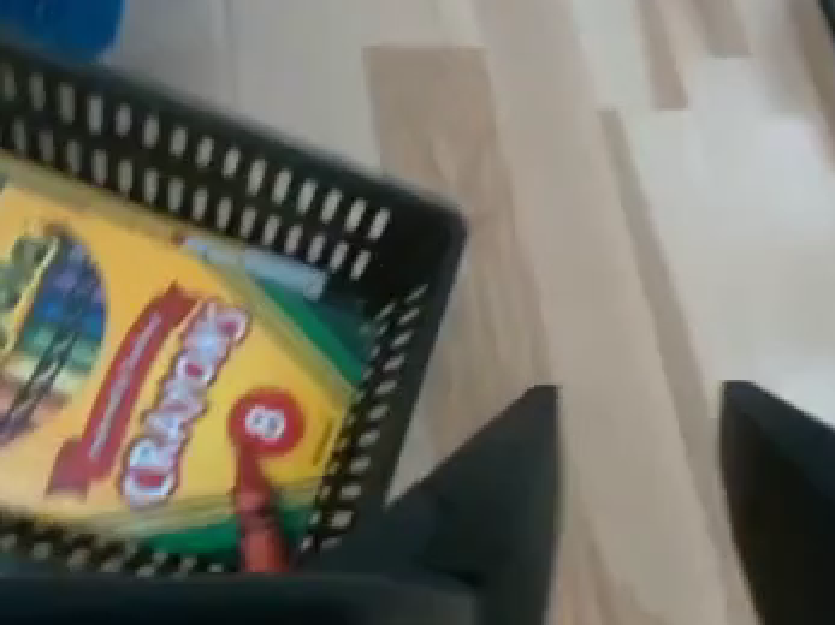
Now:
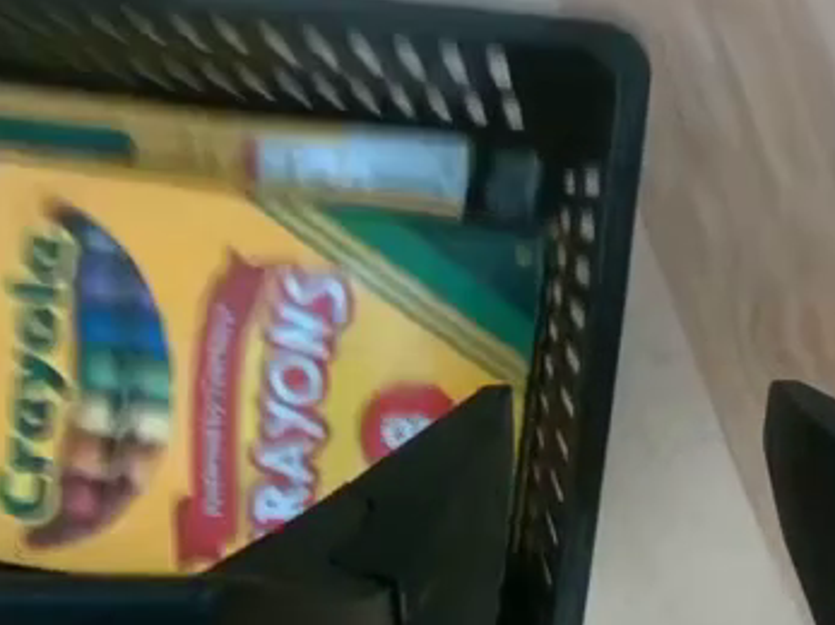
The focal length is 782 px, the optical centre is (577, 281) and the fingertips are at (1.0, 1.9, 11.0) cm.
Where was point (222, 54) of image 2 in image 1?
[207, 173]
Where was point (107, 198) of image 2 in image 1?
[96, 231]
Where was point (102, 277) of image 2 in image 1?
[68, 277]
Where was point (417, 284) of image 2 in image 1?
[297, 330]
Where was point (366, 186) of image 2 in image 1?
[266, 274]
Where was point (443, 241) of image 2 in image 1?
[318, 309]
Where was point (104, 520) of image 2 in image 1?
out of view
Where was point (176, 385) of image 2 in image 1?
[100, 359]
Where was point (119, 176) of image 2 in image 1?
[110, 221]
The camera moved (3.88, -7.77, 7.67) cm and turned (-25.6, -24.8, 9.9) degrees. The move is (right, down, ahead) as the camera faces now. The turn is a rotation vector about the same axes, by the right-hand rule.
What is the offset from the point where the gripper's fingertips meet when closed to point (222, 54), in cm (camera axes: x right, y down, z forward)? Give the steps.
In image 1: (207, 173)
Lens distortion: small
Corrected for the turn = (207, 173) rotated by (25.6, 24.8, -9.9) degrees = (502, -157)
Disparity in x = 502 - 222 = 280 px
Pixels from centre = 502 - 577 = -75 px
Depth = (focal length * move right - pixels from centre * move ahead) / disparity = (782 * 3.88 - (-75) * 7.67) / 280 = (3034.16 - (-575.25)) / 280 = 3609.41 / 280 = 12.9 cm
Right of the camera = (x - centre x) * depth / focal length = (222 - 577) * 12.9 / 782 = -5.9 cm
Down from the camera = (y - centre y) * depth / focal length = (54 - 281) * 12.9 / 782 = -3.7 cm
Offset = (right, down, depth) - fingertips = (-5.9, -3.7, 12.9) - (1.0, 1.9, 11.0) = (-6.9, -5.6, 1.9) cm
Between the fingers? no
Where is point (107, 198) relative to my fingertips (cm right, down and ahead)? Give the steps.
In image 1: (96, 231)
Lens distortion: small
Corrected for the turn = (96, 231) rotated by (25.6, 24.8, -9.9) degrees = (429, -64)
Disparity in x = 429 - 107 = 322 px
Pixels from centre = 429 - 577 = -148 px
Depth = (focal length * move right - pixels from centre * move ahead) / disparity = (782 * 3.88 - (-148) * 7.67) / 322 = (3034.16 - (-1135.16)) / 322 = 4169.32 / 322 = 12.9 cm
Right of the camera = (x - centre x) * depth / focal length = (107 - 577) * 12.9 / 782 = -7.8 cm
Down from the camera = (y - centre y) * depth / focal length = (198 - 281) * 12.9 / 782 = -1.4 cm
Offset = (right, down, depth) - fingertips = (-7.8, -1.4, 12.9) - (1.0, 1.9, 11.0) = (-8.8, -3.3, 1.9) cm
Between the fingers? no
